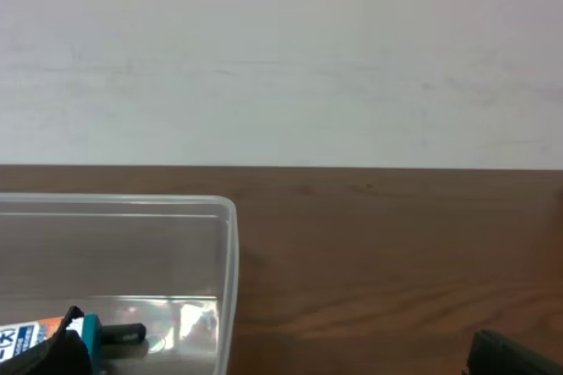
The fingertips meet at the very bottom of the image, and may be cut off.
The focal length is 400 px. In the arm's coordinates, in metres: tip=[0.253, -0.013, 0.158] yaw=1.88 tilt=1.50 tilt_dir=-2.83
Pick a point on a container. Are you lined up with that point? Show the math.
Container: pixel (3, 257)
Going straight down, the gripper lands: below the image
Error right in the image ≈ -0.226 m
Error up in the image ≈ 0.205 m
Image right, in the arm's axes = (cos(yaw), sin(yaw)) = (cos(1.88), sin(1.88)) = (-0.304, 0.953)
Image up, in the arm's axes = (-sin(yaw), cos(yaw)) = (-0.953, -0.304)
Move = error right · image right + error up · image up = -0.226 · (-0.304, 0.953) + 0.205 · (-0.953, -0.304) = (-0.127, -0.278) m
New position = tip + move = (0.253, -0.013) + (-0.127, -0.278) = (0.126, -0.291) m
Distance to move = √((-0.127)² + (-0.278)²) = 0.306 m
Lined up (within 0.02 m)? 0.306 ≥ 0.02, so no
